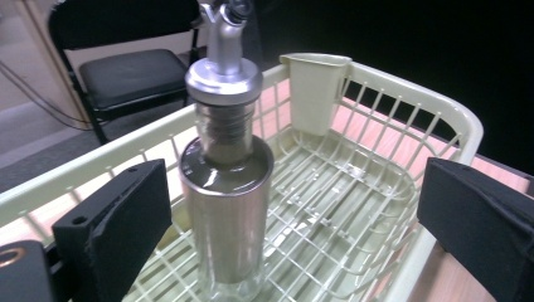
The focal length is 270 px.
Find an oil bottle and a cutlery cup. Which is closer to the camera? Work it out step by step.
Oil bottle: pixel (228, 189), depth ≈ 14.3 cm
Cutlery cup: pixel (315, 88), depth ≈ 33.5 cm
Comparison: 14.3 < 33.5
Closer: oil bottle
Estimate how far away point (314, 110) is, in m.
0.351
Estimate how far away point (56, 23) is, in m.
0.711
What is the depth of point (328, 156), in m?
0.405
